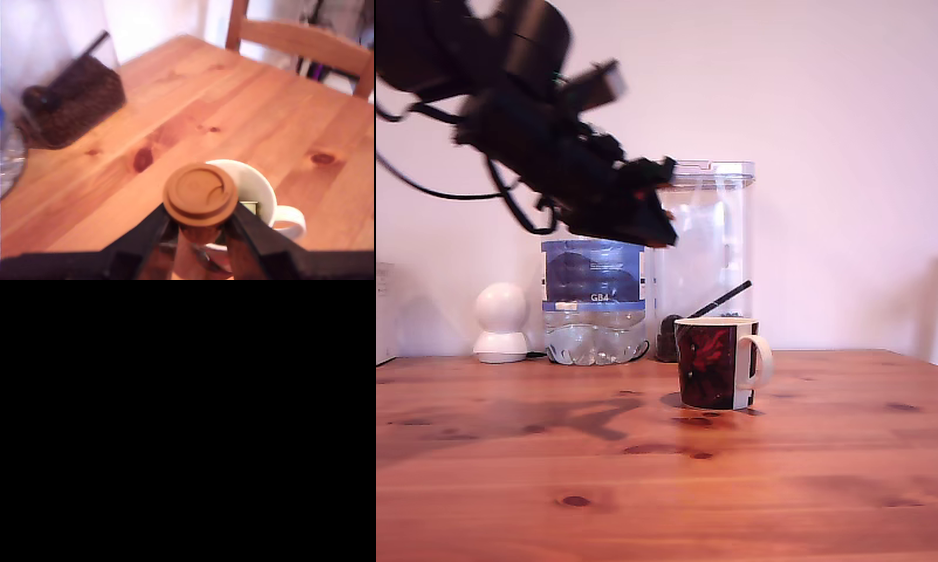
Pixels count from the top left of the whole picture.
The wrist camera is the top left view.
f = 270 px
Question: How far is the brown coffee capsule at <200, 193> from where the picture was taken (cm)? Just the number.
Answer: 10.6

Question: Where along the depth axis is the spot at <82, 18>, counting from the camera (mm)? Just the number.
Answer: 410

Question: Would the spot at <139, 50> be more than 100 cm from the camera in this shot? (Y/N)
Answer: N

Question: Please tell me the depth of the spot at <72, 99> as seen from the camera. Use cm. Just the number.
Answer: 36.9

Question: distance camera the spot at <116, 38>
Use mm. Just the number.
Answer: 489

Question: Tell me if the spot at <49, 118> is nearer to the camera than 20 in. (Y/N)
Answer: Y

